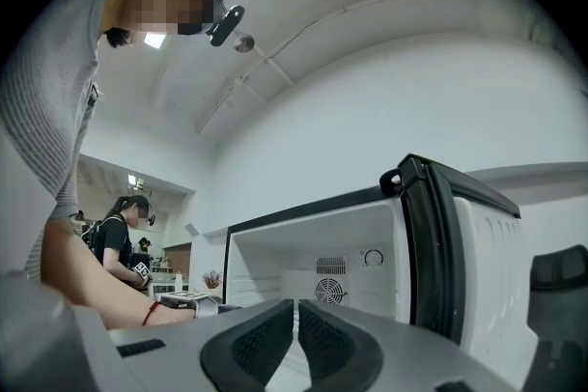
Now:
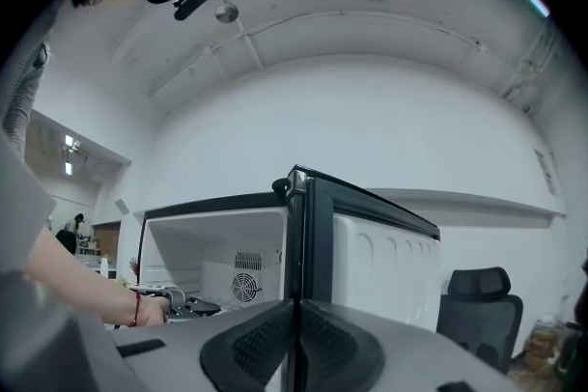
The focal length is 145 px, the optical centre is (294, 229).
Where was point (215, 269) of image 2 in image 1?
[296, 277]
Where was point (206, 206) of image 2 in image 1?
[300, 211]
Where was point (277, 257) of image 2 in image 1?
[362, 259]
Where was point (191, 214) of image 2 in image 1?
[284, 222]
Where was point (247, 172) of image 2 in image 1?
[307, 181]
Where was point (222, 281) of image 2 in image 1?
[304, 288]
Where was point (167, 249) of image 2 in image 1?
[251, 260]
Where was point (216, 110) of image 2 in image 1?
[263, 131]
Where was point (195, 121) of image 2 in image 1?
[246, 145]
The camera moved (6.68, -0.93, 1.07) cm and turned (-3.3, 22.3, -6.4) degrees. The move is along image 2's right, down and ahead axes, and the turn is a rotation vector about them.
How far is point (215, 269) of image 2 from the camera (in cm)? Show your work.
Match in image 1: (296, 277)
Lens distortion: too large to triangulate
Estimated depth ≈ 43.3 cm
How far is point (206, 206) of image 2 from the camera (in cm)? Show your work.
Match in image 1: (300, 211)
Lens distortion: too large to triangulate
Estimated depth ≈ 21.5 cm
